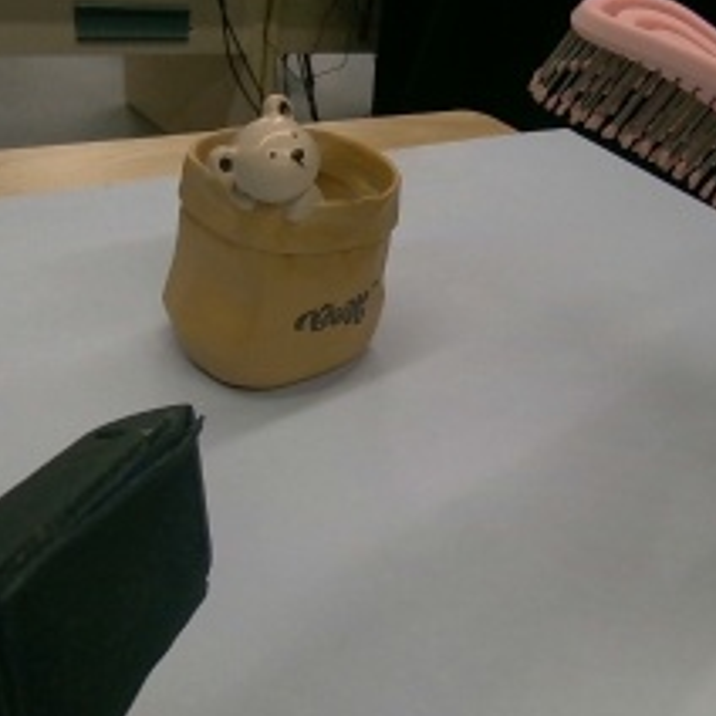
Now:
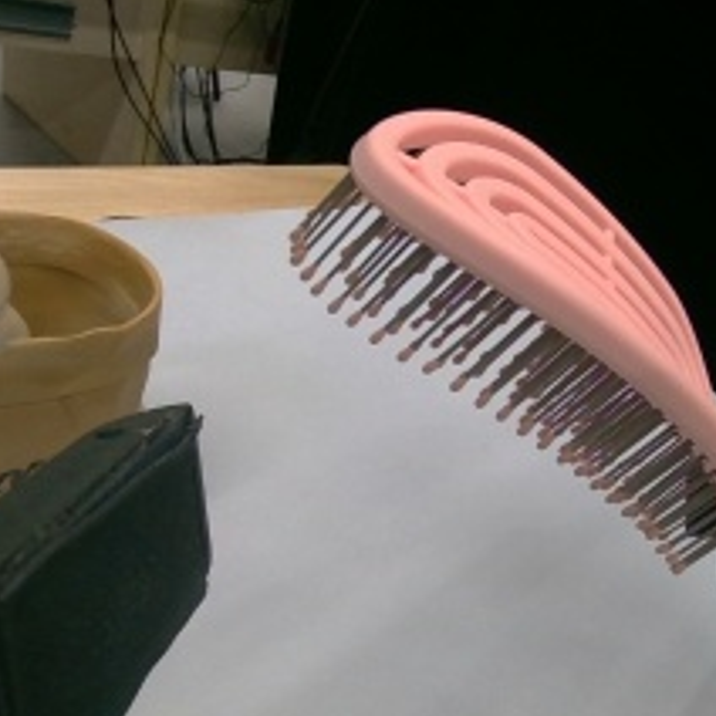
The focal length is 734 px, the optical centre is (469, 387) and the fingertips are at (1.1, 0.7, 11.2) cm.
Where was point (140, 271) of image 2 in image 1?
[379, 163]
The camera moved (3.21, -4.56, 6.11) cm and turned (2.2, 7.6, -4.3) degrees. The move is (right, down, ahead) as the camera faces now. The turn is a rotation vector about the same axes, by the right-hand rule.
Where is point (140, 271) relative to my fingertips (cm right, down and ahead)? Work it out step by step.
Match in image 1: (379, 163)
Lens distortion: small
Without the rotation = (379, 163) rotated by (-2.2, -7.6, 4.3) degrees = (296, 179)
Parallax in x = 296 - 140 = 156 px
Pixels from centre = 296 - 469 = -173 px
Depth = (focal length * move right - pixels from centre * move ahead) / parallax = (734 * 3.21 - (-173) * 6.11) / 156 = (2356.14 - (-1057.03)) / 156 = 3413.17 / 156 = 21.9 cm
Right of the camera = (x - centre x) * depth / focal length = (140 - 469) * 21.9 / 734 = -9.8 cm
Down from the camera = (y - centre y) * depth / focal length = (271 - 387) * 21.9 / 734 = -3.5 cm
Offset = (right, down, depth) - fingertips = (-9.8, -3.5, 21.9) - (1.1, 0.7, 11.2) = (-10.9, -4.2, 10.7) cm
Between the fingers? no
